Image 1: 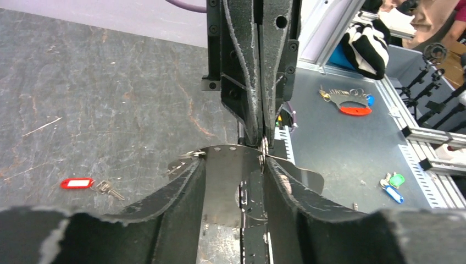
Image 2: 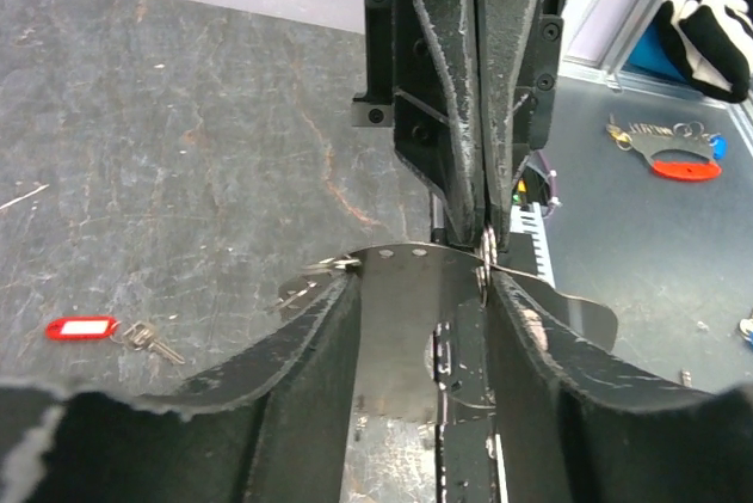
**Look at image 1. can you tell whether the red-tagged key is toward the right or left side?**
left

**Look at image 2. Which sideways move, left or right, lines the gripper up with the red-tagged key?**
left

